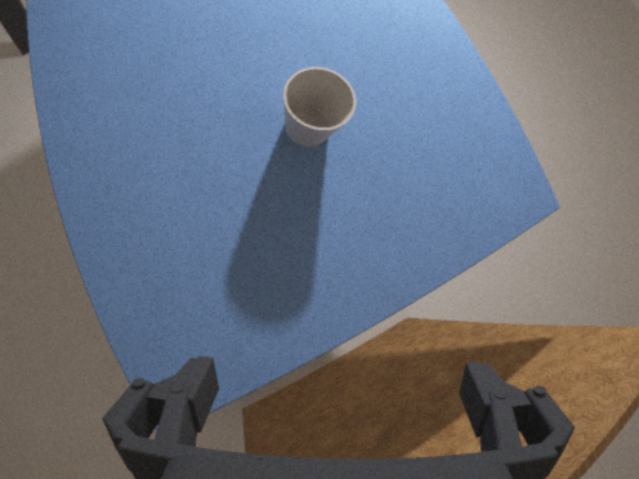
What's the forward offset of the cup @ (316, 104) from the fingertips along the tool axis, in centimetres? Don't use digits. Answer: Thirty-nine centimetres.
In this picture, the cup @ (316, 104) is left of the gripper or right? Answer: Left.
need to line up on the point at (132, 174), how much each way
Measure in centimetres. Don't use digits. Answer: Left: twenty-five centimetres, up: five centimetres.
